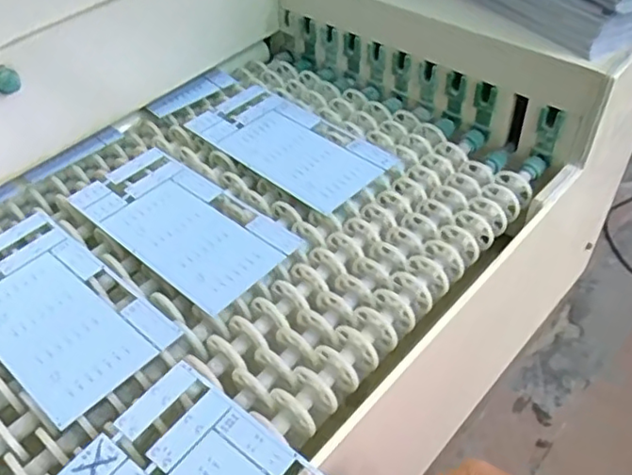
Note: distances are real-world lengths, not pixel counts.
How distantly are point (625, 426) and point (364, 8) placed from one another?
3.776ft

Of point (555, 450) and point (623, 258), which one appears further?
point (623, 258)

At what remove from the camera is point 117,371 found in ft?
1.46

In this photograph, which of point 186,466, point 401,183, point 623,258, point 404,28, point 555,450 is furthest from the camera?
point 623,258

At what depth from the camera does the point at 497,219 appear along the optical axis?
0.57 meters

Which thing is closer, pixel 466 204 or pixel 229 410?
pixel 229 410

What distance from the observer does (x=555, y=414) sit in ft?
4.57

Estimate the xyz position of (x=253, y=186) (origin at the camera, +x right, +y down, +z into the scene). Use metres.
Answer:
(-0.063, -0.052, 0.620)

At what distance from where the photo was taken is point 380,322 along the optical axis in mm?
482

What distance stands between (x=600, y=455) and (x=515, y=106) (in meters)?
1.01

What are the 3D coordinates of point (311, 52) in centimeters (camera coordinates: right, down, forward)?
(-0.6, -23.8, 78.1)

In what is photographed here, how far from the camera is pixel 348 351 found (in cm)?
46.5

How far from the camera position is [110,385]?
0.44 m

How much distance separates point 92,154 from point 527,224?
0.45 meters

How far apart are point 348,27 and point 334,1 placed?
3.5 cm

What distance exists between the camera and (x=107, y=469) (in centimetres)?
38.6

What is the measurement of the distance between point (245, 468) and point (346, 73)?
51.5cm

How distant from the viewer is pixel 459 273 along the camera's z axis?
533 mm

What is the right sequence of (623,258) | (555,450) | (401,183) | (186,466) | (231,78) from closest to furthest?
(186,466) < (401,183) < (231,78) < (555,450) < (623,258)

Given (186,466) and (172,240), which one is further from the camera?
(172,240)

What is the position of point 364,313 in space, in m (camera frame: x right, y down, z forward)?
(0.039, 0.060, 0.487)

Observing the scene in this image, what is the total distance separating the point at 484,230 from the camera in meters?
0.55

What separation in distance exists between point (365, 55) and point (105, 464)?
521 mm
